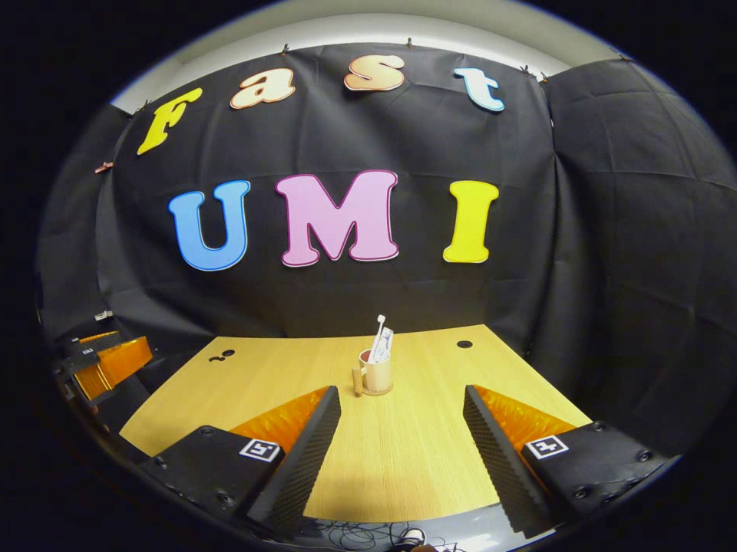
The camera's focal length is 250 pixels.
Range to point (192, 300)? Answer in a sentence.
The camera sees point (192, 300) at a depth of 30.0 in.

Estimate depth: point (440, 255). Answer in a sentence.
The camera depth at point (440, 255) is 30.6 in.

which one is more distant point (450, 434) or point (533, 353)
Answer in a sentence.
Measured from the camera, the farther of point (450, 434) and point (533, 353) is point (533, 353).

